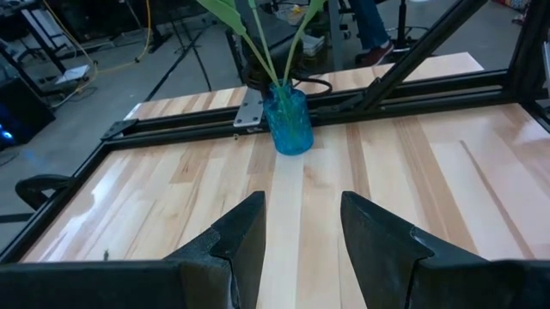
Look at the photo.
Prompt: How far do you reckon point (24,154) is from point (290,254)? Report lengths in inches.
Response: 127.6

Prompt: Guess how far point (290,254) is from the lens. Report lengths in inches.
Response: 12.3

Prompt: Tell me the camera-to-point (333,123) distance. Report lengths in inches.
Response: 18.5

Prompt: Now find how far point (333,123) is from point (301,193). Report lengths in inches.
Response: 6.2

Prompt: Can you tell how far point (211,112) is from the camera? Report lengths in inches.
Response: 22.2

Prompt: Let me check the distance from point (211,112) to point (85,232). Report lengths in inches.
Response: 11.7

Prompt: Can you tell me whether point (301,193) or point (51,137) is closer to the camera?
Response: point (301,193)

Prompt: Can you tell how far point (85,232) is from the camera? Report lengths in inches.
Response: 16.2

